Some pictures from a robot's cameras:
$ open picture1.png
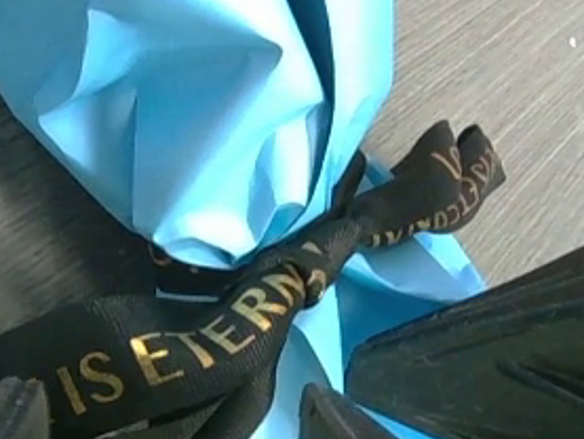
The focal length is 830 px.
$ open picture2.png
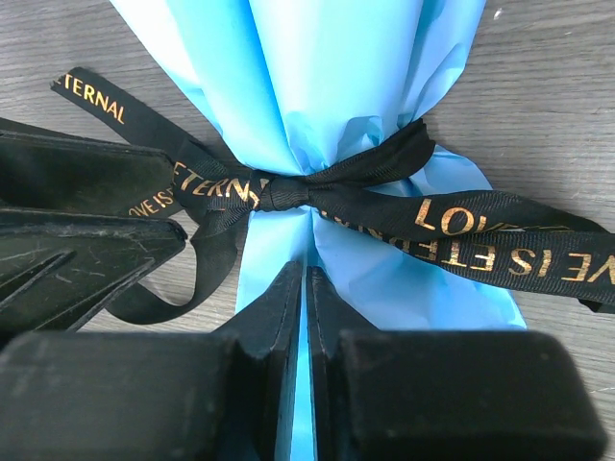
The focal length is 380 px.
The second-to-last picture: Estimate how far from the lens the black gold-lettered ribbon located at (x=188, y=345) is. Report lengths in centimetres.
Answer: The depth is 14.7 cm.
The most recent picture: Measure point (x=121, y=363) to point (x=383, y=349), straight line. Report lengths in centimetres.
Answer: My estimate is 2.3 cm.
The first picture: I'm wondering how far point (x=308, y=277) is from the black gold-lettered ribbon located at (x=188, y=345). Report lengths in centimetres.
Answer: approx 3.3 cm
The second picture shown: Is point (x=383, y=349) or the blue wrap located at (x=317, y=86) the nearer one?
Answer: That's point (x=383, y=349).
